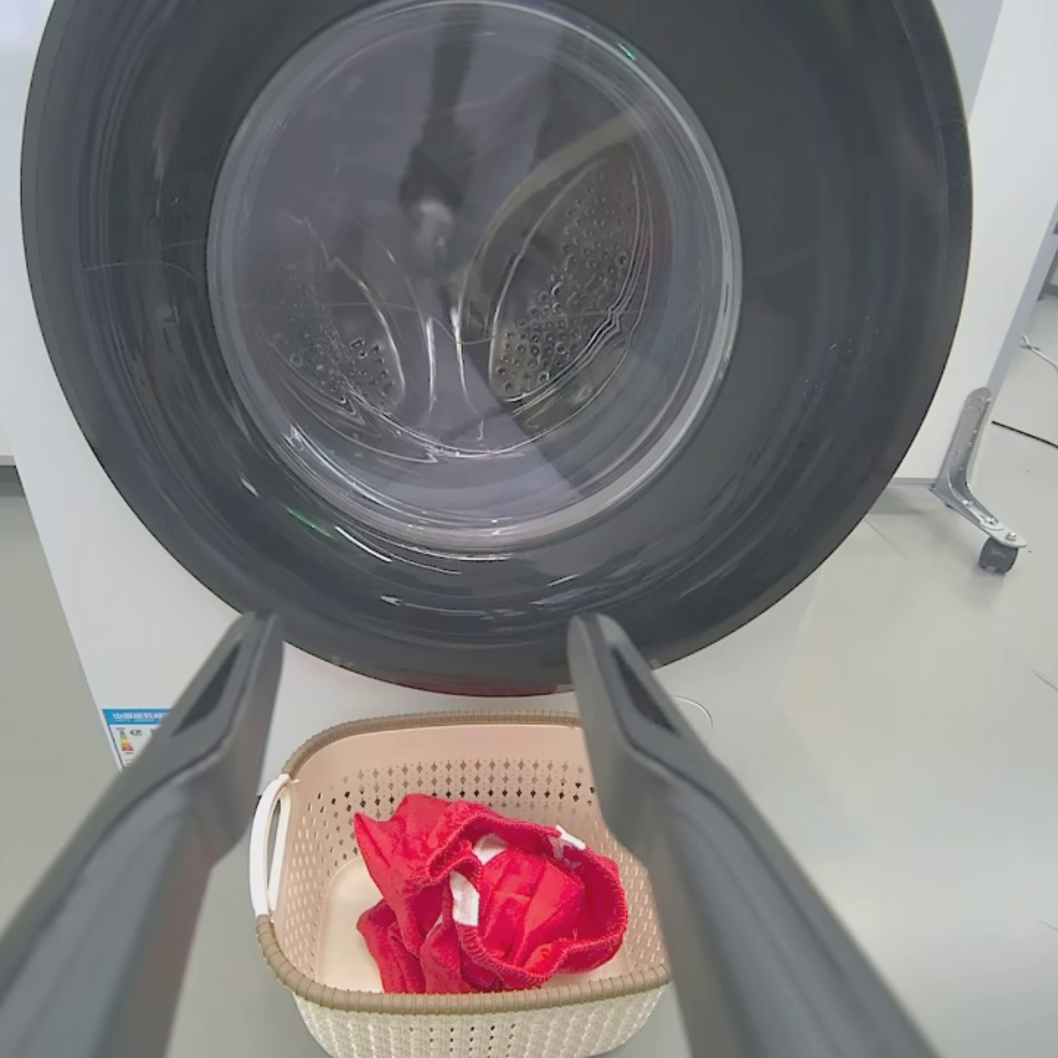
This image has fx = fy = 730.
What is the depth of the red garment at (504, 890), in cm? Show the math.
Actual span ≈ 14.9 cm
Endpoints: (383, 895), (622, 887)
Apparent span = √((622 - 383)² + (895 - 887)²) = 239 px
Depth = focal length · actual span / apparent span = 730 · 14.9 / 239 = 45.5 cm
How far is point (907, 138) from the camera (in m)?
0.305
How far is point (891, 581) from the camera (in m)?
1.001
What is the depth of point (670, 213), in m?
0.414
